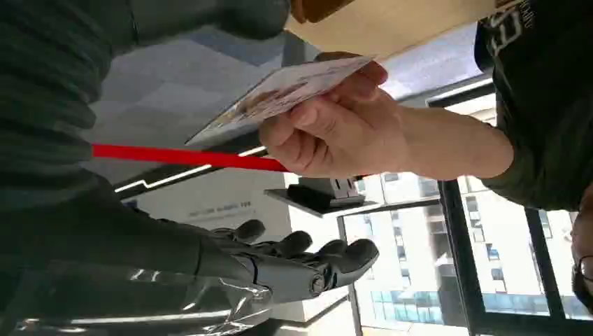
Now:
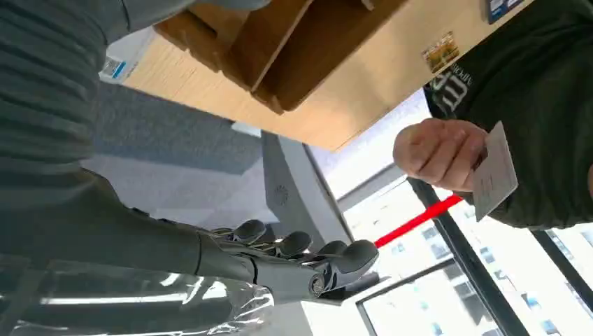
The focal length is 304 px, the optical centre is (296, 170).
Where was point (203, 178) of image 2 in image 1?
[215, 63]
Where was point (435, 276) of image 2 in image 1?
[416, 210]
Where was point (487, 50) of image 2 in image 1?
out of view
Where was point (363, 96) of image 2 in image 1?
[405, 16]
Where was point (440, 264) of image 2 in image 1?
[425, 201]
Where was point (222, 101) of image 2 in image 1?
out of view
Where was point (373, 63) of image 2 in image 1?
out of view
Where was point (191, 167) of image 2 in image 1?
[204, 48]
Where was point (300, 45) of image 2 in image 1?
out of view
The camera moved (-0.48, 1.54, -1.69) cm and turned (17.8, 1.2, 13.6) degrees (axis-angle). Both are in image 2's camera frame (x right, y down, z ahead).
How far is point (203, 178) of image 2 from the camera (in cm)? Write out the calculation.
Match in image 1: (215, 63)
Lens distortion: small
With the camera's turn undone = (215, 63) rotated by (-17.8, -1.2, -13.6) degrees = (201, 182)
Parallax in y = 182 − 178 = 4 px, too small to triangulate
Depth by eye ≈ 190.3 cm
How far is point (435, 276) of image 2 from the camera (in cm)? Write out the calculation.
Match in image 1: (416, 210)
Lens distortion: small
With the camera's turn undone = (416, 210) rotated by (-17.8, -1.2, -13.6) degrees = (436, 280)
Parallax in y = 280 − 276 = 4 px, too small to triangulate
Depth by eye ≈ 276.2 cm
